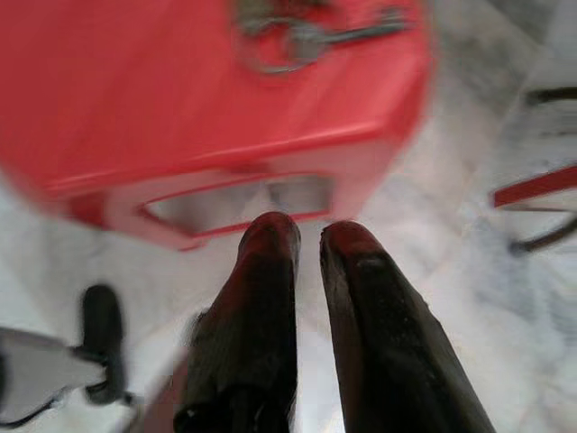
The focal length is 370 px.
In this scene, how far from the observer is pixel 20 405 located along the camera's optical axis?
14.18 inches

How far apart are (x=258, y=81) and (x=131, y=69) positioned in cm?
7.2

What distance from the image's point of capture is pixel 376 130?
0.197 metres

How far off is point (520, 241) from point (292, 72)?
62.7 centimetres

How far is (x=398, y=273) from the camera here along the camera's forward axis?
0.069 m

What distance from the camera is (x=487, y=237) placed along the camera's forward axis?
64.2 cm

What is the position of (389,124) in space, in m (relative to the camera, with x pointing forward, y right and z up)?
(0.197, 0.059, 0.046)

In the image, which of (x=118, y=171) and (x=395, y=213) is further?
(x=395, y=213)

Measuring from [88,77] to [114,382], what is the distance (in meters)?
0.559

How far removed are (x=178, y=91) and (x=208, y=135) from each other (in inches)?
1.18

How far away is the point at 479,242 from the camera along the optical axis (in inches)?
25.27

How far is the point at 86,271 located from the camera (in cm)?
64.7

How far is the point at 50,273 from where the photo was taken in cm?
64.8

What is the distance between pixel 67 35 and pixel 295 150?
0.145m

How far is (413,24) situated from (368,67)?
0.120ft

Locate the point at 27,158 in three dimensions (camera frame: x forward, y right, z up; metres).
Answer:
(0.204, -0.143, 0.028)

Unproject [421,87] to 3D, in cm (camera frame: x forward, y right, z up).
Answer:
(20.2, 7.9, 6.8)

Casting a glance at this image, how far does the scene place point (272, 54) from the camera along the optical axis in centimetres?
19.9

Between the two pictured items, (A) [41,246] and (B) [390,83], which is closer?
(B) [390,83]

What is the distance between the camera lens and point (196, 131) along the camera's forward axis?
200 millimetres

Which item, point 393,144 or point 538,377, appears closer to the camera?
point 393,144
